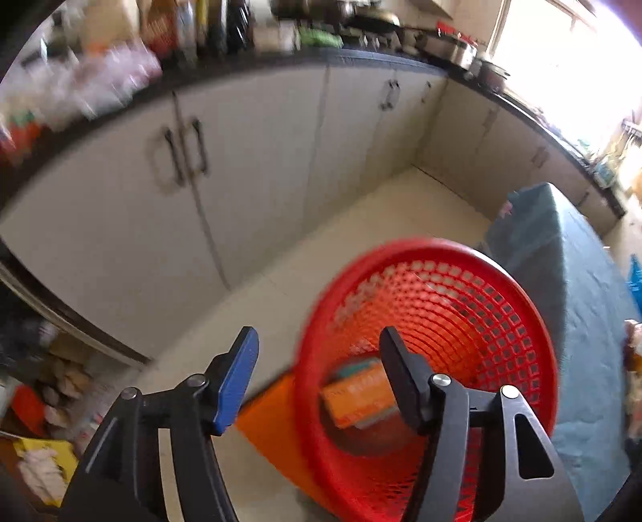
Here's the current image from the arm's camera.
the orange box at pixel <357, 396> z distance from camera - 0.230 meters.
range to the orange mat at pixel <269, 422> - 0.237 meters.
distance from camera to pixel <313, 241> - 1.067 meters.
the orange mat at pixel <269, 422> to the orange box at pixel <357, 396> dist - 0.106 meters.
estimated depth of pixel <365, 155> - 0.959 meters.
